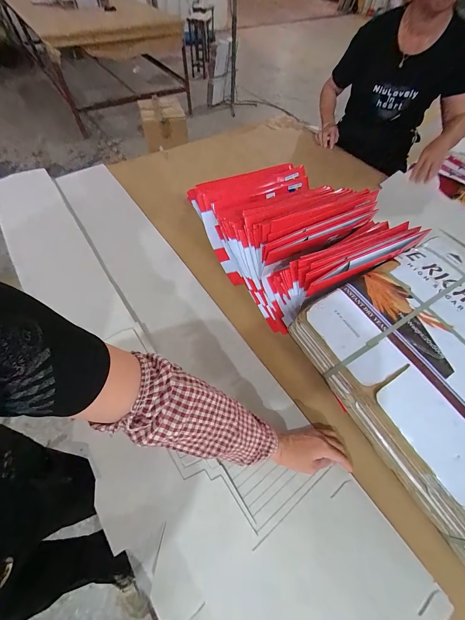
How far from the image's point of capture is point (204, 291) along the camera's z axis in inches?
26.02

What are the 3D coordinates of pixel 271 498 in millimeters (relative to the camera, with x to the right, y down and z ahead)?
(66, 324, 432)

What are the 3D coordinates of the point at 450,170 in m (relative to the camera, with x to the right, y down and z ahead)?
(1.405, -0.897, 1.623)

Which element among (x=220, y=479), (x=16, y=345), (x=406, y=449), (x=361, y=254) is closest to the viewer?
(x=16, y=345)

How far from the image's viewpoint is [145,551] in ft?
1.28

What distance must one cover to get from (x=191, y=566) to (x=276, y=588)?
0.13m

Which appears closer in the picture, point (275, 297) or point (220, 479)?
point (220, 479)

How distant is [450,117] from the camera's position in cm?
92.7

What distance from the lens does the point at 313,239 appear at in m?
0.59

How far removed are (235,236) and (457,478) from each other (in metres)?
0.61

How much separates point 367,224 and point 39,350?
0.72 metres

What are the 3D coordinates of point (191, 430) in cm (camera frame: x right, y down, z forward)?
(-5.4, 15.8, 33.1)

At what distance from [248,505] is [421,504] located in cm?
28.2

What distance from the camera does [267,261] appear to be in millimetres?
579

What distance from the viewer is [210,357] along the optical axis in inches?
22.56

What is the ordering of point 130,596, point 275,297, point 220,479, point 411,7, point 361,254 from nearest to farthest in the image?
point 220,479, point 361,254, point 275,297, point 411,7, point 130,596

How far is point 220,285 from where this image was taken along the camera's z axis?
732mm

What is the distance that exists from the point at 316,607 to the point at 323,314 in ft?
1.48

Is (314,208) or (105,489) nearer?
(105,489)

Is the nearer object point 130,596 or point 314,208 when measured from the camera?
point 314,208

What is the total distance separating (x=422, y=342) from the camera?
466 millimetres

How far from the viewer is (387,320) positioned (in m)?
0.48

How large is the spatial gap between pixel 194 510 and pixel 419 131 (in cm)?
157.9
